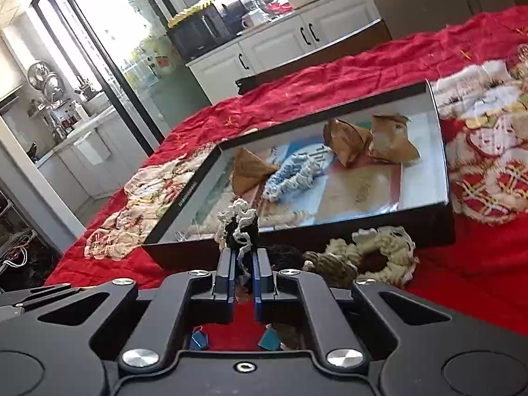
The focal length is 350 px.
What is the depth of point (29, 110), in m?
3.645
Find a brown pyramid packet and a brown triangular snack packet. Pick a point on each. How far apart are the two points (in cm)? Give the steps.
Brown pyramid packet: at (250, 170), depth ≈ 42.4 cm
Brown triangular snack packet: at (390, 144), depth ≈ 31.2 cm
Offset across the image ≈ 13.4 cm
Depth offset = 42.4 − 31.2 = 11.2 cm
Total distance = √(offset across the image² + depth offset²) = √(13.4² + 11.2²) = 17.5 cm
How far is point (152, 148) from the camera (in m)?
2.168
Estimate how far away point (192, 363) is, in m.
0.055
